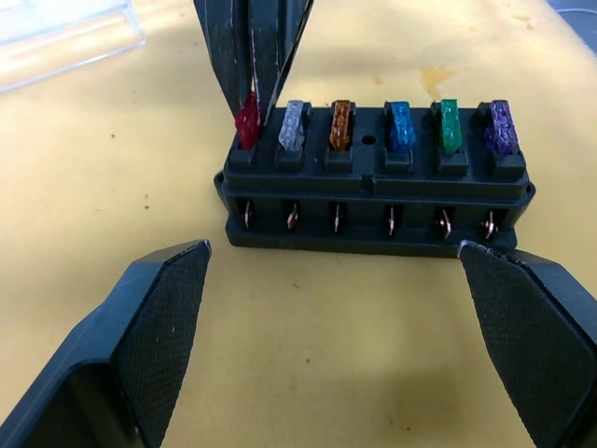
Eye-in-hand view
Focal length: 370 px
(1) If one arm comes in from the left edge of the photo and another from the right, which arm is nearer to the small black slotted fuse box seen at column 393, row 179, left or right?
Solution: right
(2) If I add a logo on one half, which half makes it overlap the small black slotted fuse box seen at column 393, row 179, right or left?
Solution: right
